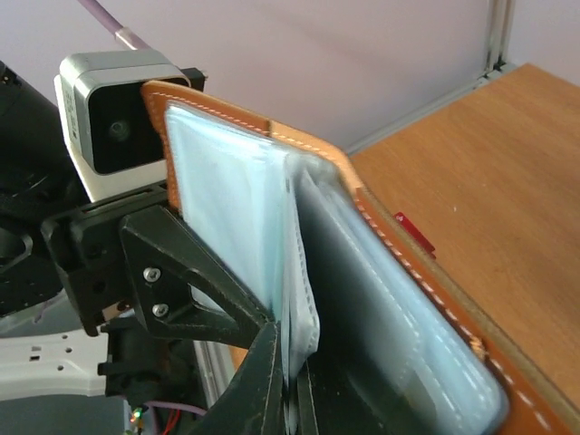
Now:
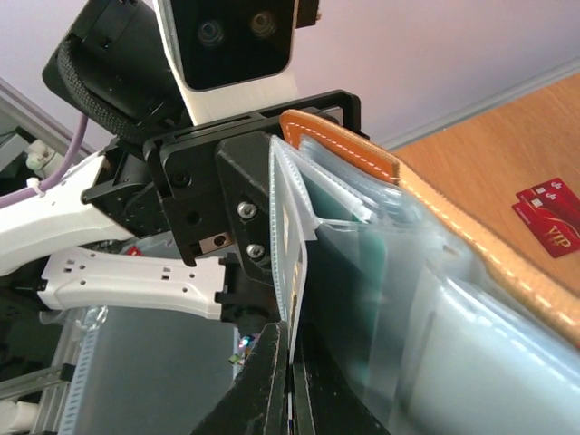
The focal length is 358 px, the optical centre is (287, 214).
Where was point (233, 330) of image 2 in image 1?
[122, 403]
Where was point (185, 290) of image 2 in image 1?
[60, 368]
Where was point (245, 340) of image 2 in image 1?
[136, 412]
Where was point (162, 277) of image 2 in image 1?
[30, 358]
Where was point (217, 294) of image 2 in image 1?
[100, 365]
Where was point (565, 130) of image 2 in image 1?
[400, 174]
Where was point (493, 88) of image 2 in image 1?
[345, 141]
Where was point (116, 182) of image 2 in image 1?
out of view
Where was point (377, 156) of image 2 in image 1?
moved
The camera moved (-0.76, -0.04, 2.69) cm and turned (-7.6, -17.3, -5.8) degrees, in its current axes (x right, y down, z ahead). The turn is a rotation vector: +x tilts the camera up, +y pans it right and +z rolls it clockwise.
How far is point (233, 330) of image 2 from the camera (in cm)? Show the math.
Same point in image 1: (122, 403)
Lens distortion: small
With the camera's turn undone = (122, 403) rotated by (7.6, 17.3, 5.8) degrees = (232, 323)
Parallax in y = 323 - 330 = -7 px, too small to triangulate
Depth ≈ 56.3 cm
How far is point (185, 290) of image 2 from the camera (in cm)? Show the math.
Same point in image 1: (60, 368)
Lens distortion: small
With the camera's turn undone = (60, 368) rotated by (7.6, 17.3, 5.8) degrees = (187, 284)
Parallax in y = 284 - 290 = -6 px, too small to triangulate
Depth ≈ 39.7 cm
